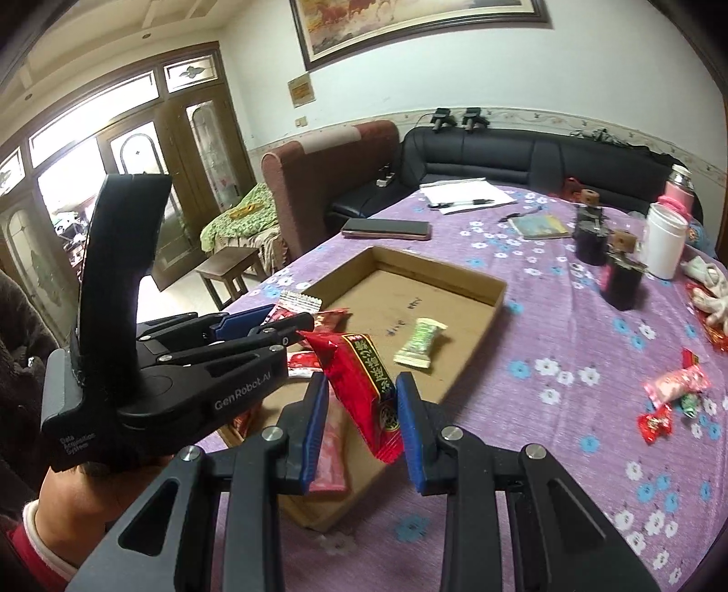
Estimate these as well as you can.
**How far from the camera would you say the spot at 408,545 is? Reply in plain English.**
From the viewpoint of this photo, the spot at 408,545 is 138 mm away.

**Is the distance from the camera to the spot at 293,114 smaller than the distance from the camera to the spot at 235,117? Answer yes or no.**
Yes

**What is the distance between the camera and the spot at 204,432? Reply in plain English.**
Relative to the camera, the spot at 204,432 sits at a depth of 85 mm.

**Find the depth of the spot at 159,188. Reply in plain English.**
The spot at 159,188 is at a depth of 70 mm.

